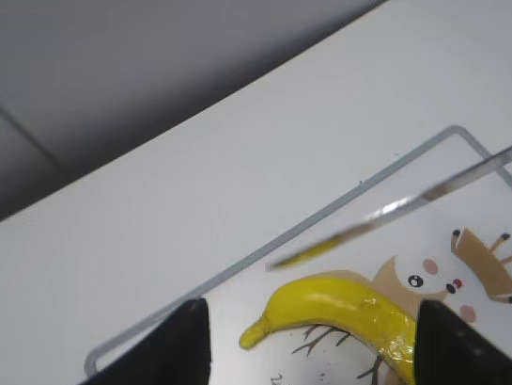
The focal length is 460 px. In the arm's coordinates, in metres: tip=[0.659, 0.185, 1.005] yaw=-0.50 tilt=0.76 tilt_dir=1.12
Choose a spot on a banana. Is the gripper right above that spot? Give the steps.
Banana: at (348, 305)
Going straight down, the gripper lands at: (321, 383)
Gap right in the image ≈ 0.019 m
Gap up in the image ≈ 0.049 m
Image right, in the arm's axes = (cos(yaw), sin(yaw)) = (cos(-0.50), sin(-0.50)) = (0.878, -0.479)
Image up, in the arm's axes = (-sin(yaw), cos(yaw)) = (0.479, 0.878)
Move = gap right × image right + gap up × image up = 0.019 × (0.878, -0.479) + 0.049 × (0.479, 0.878) = (0.040, 0.034) m
New position = tip + move = (0.659, 0.185) + (0.040, 0.034) = (0.699, 0.219) m
Length of the move = √(0.040² + 0.034²) = 0.052 m
Lined up (within 0.02 m)? 0.052 ≥ 0.02, so no
